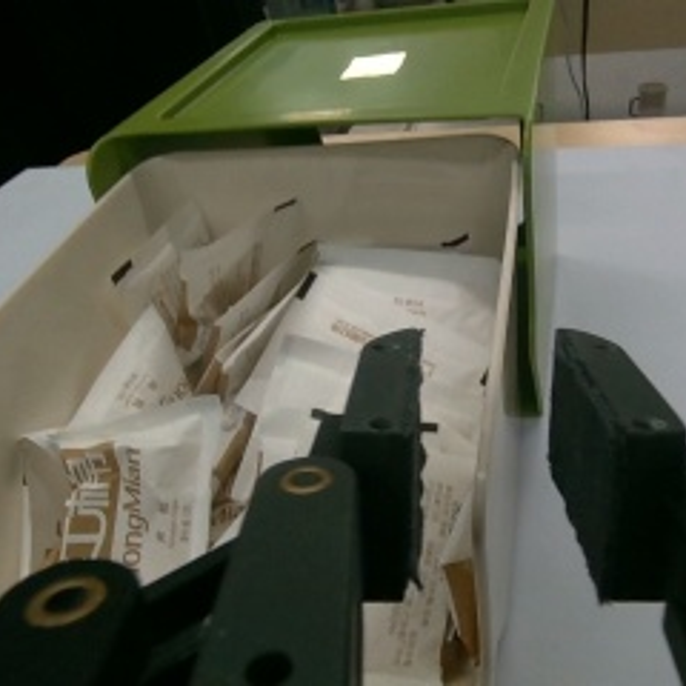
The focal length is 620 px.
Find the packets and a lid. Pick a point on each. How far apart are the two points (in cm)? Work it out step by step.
Packets: at (175, 370), depth ≈ 20.3 cm
Lid: at (347, 87), depth ≈ 21.3 cm
Offset in the image plane ≈ 11.1 cm
Depth offset = 21.3 - 20.3 = 1.0 cm
Straight-line distance = √(offset in the image plane² + depth offset²) = √(11.1² + 1.0²) = 11.1 cm
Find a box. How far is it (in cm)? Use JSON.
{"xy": [4, 384], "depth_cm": 16.3}
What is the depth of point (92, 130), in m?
1.23
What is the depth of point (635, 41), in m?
1.37
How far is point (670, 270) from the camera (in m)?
0.31
